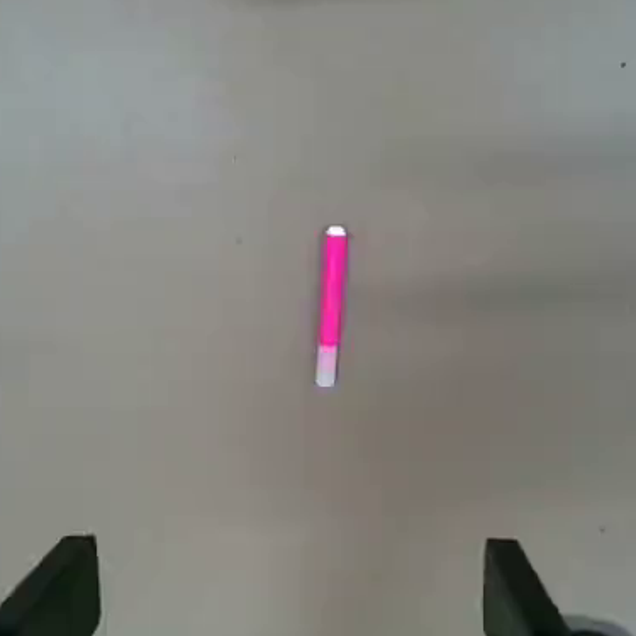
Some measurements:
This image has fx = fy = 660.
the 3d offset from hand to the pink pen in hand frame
right by 0.3 centimetres, up by 2.7 centimetres, forward by 38.3 centimetres
